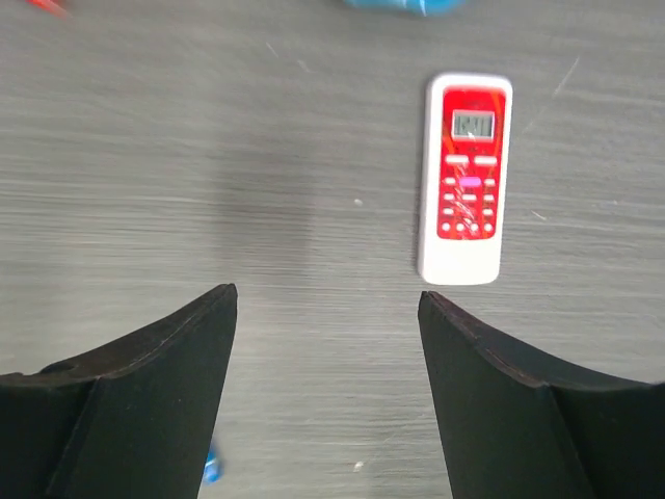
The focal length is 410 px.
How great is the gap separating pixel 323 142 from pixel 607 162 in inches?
8.05

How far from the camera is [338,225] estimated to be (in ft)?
0.88

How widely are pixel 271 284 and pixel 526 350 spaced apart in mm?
195

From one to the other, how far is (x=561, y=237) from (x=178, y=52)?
11.13 inches

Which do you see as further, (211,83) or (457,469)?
(211,83)

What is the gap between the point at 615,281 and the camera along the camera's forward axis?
304 millimetres

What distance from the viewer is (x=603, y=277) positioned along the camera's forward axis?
0.30 m

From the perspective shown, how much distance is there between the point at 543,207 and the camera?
28.6 cm

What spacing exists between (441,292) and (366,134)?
12.0cm

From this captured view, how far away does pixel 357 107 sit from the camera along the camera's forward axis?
10.11 inches

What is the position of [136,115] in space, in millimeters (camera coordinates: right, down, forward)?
(-117, -79, 239)

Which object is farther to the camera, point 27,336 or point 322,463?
point 322,463

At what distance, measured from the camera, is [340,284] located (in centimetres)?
27.3

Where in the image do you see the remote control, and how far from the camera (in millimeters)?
[466,177], 257 millimeters

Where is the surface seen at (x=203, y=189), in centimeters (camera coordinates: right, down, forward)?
(-8.1, -3.7, 25.1)

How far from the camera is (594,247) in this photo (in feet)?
0.97

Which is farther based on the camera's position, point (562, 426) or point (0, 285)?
point (0, 285)

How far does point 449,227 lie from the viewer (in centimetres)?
26.1
